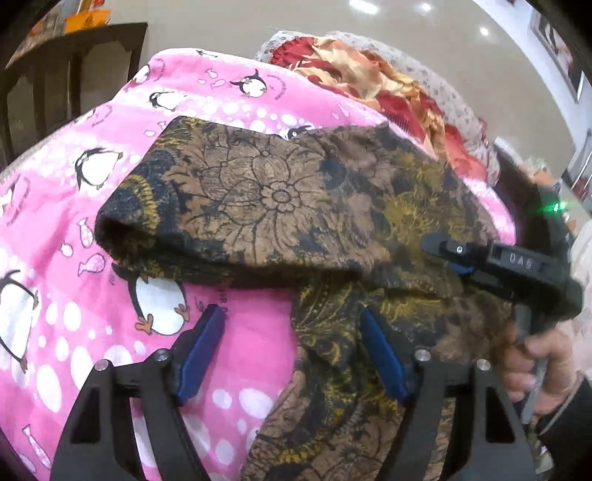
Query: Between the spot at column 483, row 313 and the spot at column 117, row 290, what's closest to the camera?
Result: Looks like the spot at column 117, row 290.
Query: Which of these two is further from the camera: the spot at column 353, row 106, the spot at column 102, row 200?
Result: Probably the spot at column 353, row 106.
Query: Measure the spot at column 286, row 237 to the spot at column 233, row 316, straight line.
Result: Looks like 0.052m.
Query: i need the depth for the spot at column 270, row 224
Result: Its depth is about 0.126m.
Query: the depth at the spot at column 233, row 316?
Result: I'd estimate 0.114m.
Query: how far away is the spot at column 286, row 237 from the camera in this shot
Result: It's 0.124m away.
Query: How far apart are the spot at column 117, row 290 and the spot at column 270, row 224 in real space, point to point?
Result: I get 0.095m.
